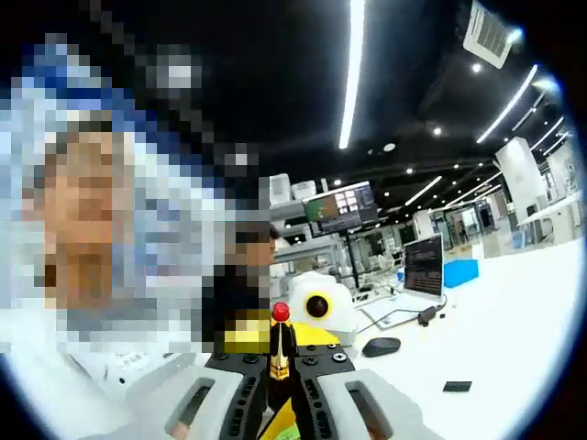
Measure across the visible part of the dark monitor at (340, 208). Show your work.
Physical size ≈ 36.1 cm
Edge pixels: (335, 189), (346, 229)
Size in the image = √((346 − 335)² + (229 − 189)²) = 41 px
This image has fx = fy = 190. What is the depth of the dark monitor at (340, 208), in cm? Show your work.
Depth = focal length × physical size ÷ size in the image = 190 × 36.1 ÷ 41 = 167.3 cm
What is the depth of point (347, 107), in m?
1.778
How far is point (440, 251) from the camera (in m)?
0.535
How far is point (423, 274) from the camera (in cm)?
64.1
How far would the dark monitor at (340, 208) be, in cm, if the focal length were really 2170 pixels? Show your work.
Depth = focal length × physical size ÷ size in the image = 2170 × 36.1 ÷ 41 = 1910.7 cm
